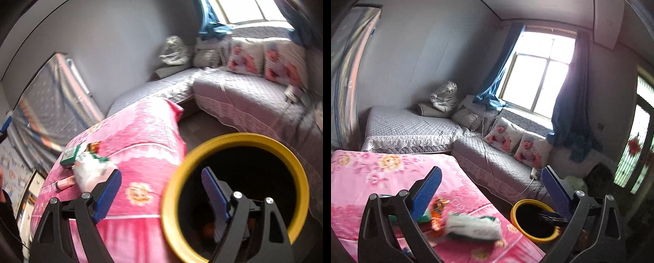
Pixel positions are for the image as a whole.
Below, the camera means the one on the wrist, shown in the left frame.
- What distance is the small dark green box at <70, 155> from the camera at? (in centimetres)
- 35.5 centimetres
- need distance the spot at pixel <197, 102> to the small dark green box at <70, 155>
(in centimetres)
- 111.0 centimetres
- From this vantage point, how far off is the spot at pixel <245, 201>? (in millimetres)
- 62 millimetres
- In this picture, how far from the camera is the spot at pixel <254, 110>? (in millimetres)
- 488 millimetres
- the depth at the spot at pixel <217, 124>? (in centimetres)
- 108.6 centimetres
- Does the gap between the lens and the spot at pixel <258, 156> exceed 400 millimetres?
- no
